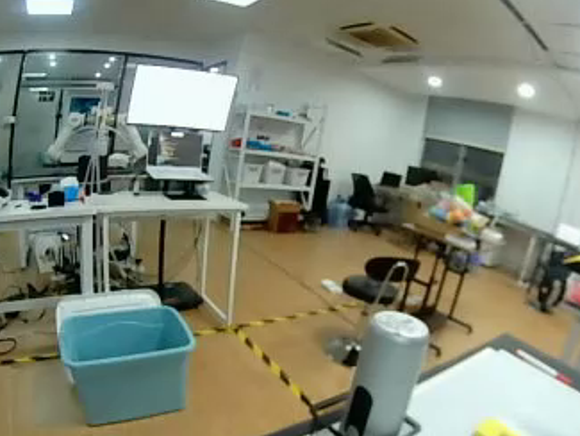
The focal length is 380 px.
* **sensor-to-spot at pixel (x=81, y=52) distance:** 15.2 ft
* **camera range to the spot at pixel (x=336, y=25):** 12.8 ft
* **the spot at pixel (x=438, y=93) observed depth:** 18.1 ft
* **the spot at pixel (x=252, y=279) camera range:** 9.9 ft
